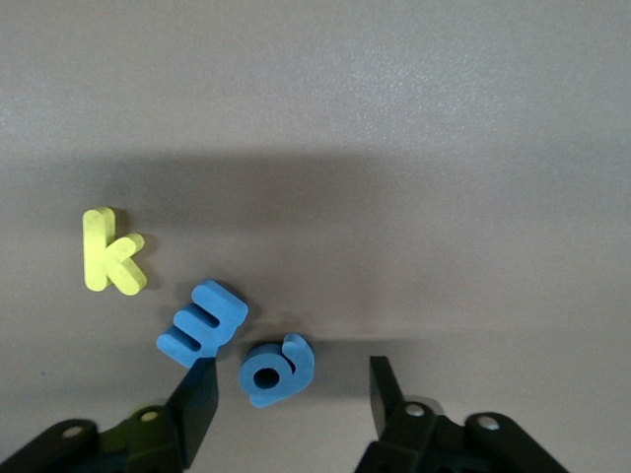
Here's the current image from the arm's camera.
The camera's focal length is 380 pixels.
measured distance the spot at pixel <23, 51> to the round blue letter located at <277, 370>: 15.4 cm
nearer of the spot at pixel <23, 51> and the spot at pixel <293, 437>: The spot at pixel <23, 51>
less depth (the spot at pixel <245, 115> vs the spot at pixel <416, 443>): The spot at pixel <416, 443>
distance camera to the round blue letter located at <277, 370>: 15.8 cm
